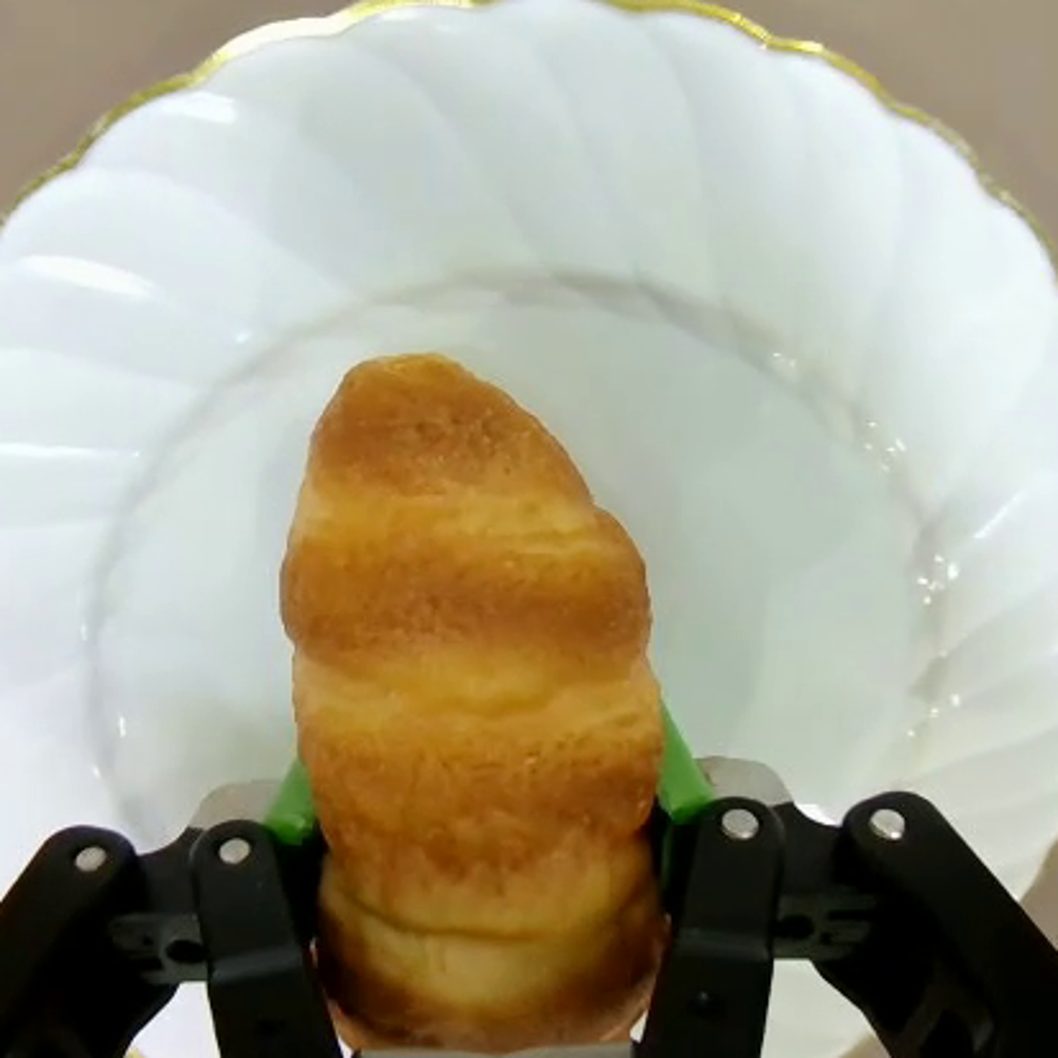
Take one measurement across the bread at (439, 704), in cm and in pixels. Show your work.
Physical size ≈ 4.4 cm
Edges: (295, 723), (656, 678)
Apparent size = √((656 - 295)² + (723 - 678)²) = 364 px
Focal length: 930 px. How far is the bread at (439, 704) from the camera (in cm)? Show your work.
Depth = focal length × physical size / apparent size = 930 × 4.4 / 364 = 11.2 cm
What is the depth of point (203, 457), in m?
0.134
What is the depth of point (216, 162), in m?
0.118
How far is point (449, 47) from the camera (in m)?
0.112
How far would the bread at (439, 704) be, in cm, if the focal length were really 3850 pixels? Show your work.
Depth = focal length × physical size / apparent size = 3850 × 4.4 / 364 = 46.5 cm
